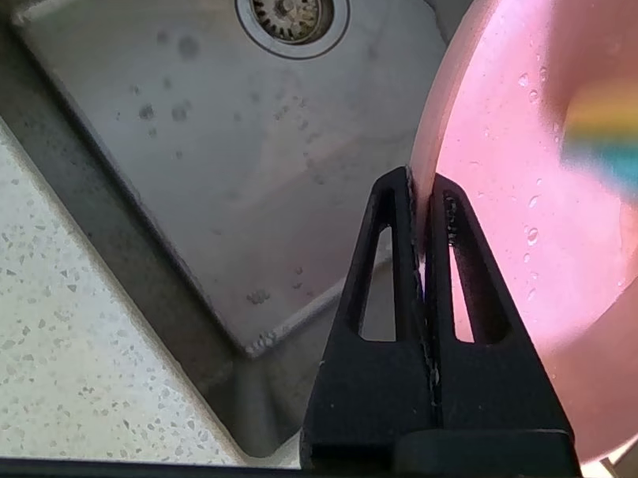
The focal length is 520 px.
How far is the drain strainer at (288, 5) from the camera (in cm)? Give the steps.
Actual span ≈ 11.9 cm
Edges: (235, 5), (348, 5)
Span in the image = 348 - 235 = 113 px
Distance from the camera = focal length · actual span / span in the image = 520 · 11.9 / 113 = 54.8 cm
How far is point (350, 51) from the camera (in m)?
0.56
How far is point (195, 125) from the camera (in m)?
0.50
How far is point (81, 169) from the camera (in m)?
0.41
